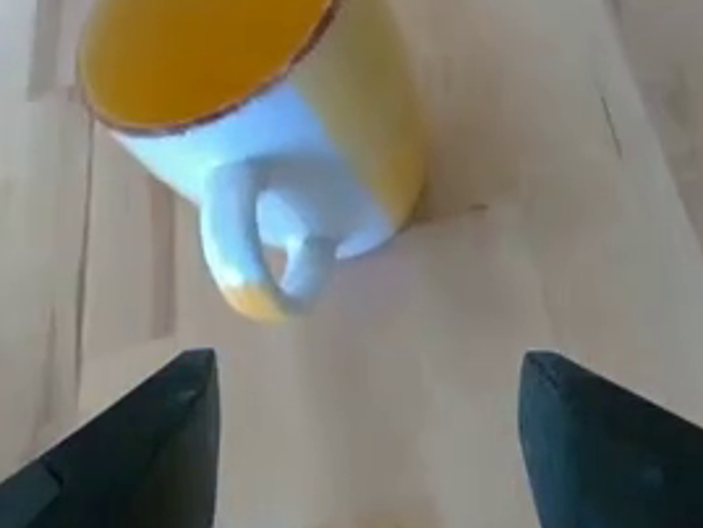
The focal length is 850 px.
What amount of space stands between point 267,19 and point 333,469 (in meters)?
0.141

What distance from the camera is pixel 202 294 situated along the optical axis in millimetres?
314

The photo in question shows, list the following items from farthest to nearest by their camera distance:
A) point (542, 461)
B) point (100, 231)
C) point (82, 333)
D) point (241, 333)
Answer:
point (100, 231)
point (82, 333)
point (241, 333)
point (542, 461)

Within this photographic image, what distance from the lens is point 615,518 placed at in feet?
0.273

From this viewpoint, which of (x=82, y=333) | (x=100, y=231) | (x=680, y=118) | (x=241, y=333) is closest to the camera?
(x=680, y=118)

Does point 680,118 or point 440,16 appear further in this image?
point 440,16

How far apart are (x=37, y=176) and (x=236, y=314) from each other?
14.4cm

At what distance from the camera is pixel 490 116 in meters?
0.299

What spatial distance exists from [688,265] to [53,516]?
0.222 metres

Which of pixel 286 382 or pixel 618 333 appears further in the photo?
pixel 286 382

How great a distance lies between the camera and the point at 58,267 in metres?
0.350

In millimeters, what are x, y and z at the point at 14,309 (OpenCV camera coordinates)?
(-143, 19, 350)

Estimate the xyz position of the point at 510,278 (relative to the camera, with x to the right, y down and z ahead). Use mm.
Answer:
(49, 4, 270)

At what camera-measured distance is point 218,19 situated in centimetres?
26.0

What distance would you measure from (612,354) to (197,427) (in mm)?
184

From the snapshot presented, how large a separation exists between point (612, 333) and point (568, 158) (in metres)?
0.063

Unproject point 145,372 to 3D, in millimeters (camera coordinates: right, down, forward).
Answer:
(-76, 40, 309)

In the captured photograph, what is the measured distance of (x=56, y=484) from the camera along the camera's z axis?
0.225 ft

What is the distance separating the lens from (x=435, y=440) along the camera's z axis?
25.6 centimetres

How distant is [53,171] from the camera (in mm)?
380

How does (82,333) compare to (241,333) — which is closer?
(241,333)

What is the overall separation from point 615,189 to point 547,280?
1.43 inches

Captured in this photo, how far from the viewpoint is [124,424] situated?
82 mm
